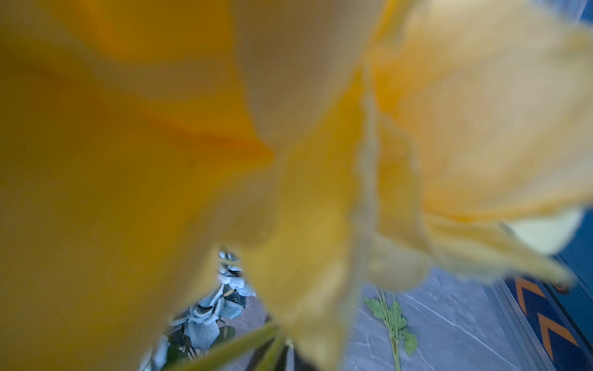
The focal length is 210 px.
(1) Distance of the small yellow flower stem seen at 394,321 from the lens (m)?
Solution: Roughly 0.50 m from the viewpoint.
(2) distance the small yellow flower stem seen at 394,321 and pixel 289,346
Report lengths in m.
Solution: Best guess: 0.56 m.
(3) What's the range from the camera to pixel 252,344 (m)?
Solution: Its depth is about 0.06 m.
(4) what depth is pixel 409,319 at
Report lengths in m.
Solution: Close to 0.50 m.
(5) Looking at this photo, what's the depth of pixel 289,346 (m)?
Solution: Its depth is about 0.07 m.
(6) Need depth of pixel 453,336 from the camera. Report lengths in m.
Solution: I'd say 0.46 m.
